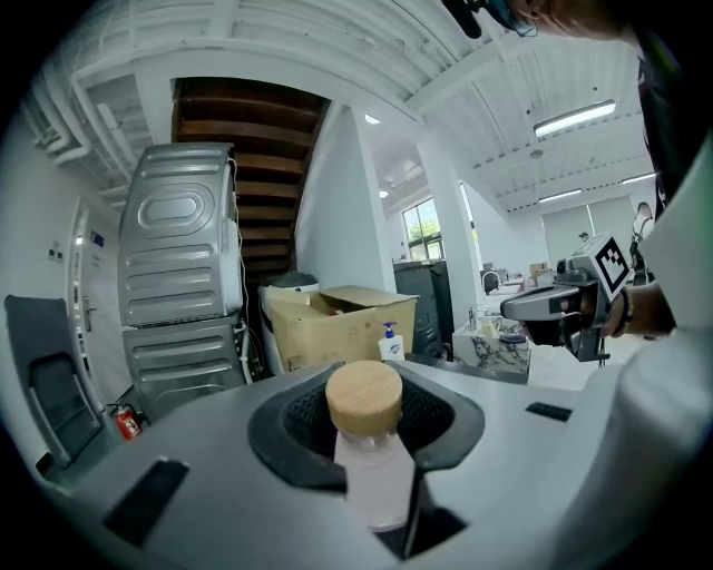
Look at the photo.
is there a wooden cap here
Write 1 for yes and 0 for no. -> 1
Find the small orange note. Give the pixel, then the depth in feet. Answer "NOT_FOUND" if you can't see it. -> NOT_FOUND
